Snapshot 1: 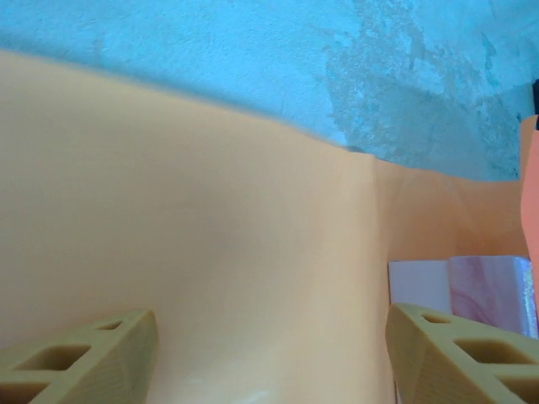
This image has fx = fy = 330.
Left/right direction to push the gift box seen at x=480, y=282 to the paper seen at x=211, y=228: left.
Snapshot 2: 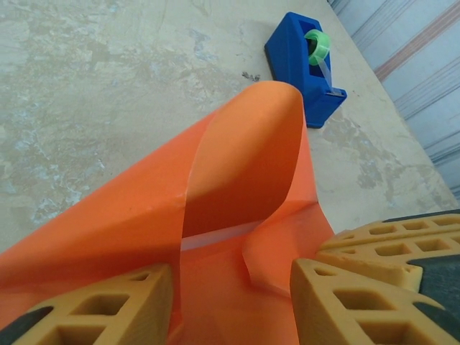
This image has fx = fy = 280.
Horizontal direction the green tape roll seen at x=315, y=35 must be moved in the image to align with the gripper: left.
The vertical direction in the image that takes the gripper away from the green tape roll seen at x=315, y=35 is down.
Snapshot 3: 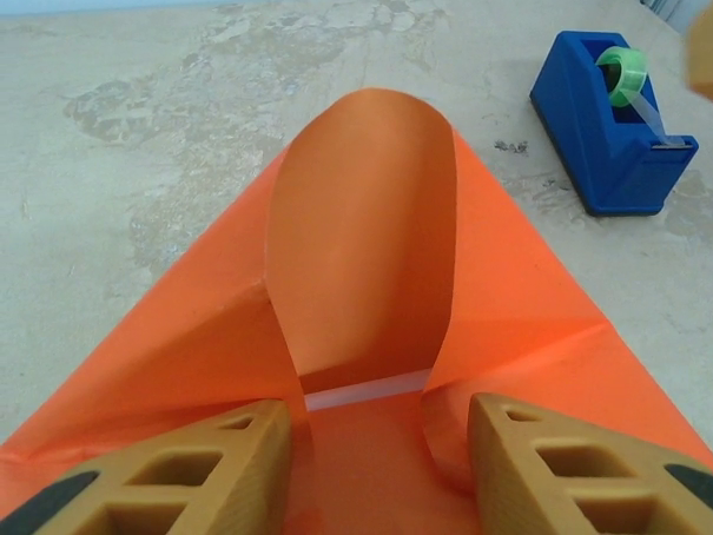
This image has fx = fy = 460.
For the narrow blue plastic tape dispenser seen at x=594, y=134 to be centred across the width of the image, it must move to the left.
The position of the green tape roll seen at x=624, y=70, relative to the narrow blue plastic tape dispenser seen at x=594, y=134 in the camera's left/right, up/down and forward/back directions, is 2 cm right, 5 cm up and 0 cm back.
